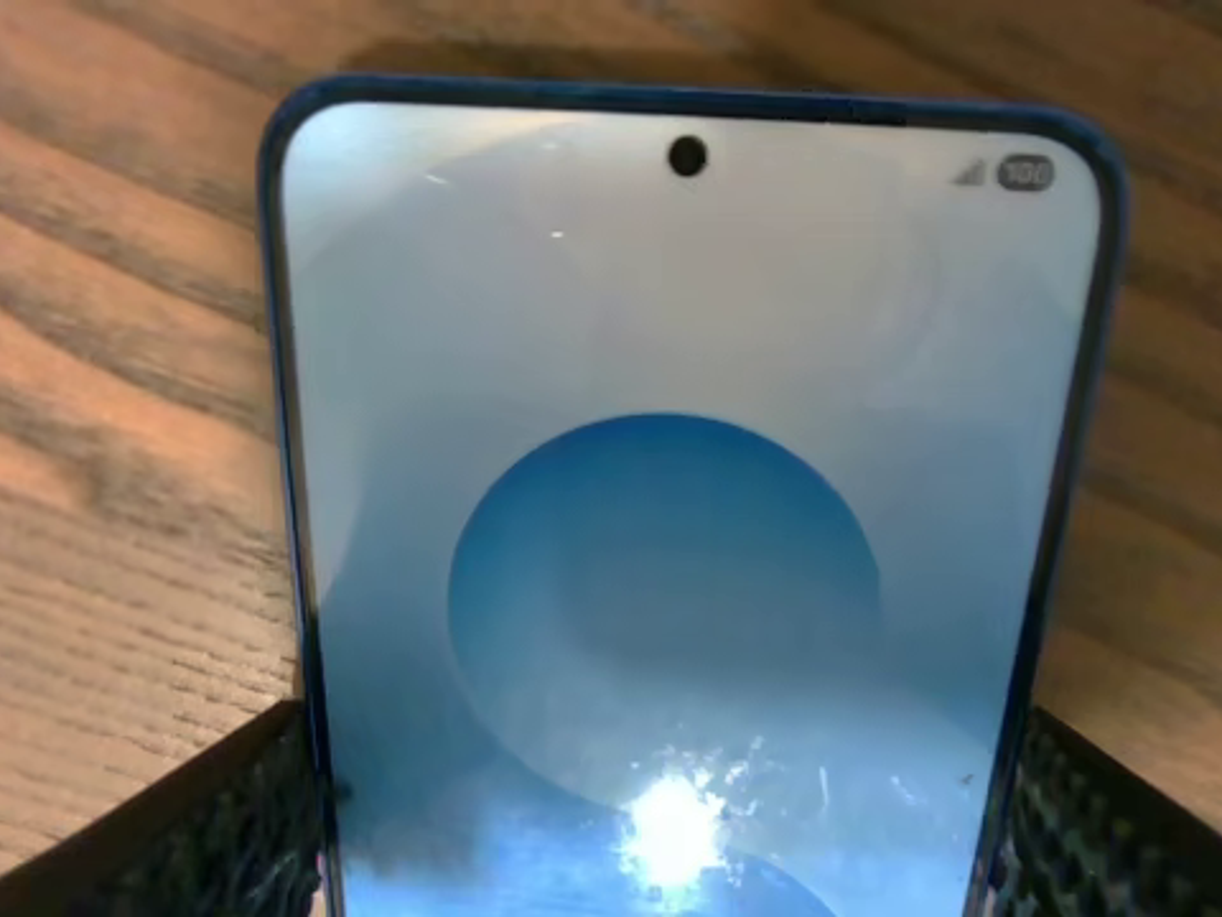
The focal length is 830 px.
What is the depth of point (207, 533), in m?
0.090
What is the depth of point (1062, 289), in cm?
7.3
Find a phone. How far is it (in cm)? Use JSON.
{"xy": [688, 327], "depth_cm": 7.4}
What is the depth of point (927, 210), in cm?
7.1
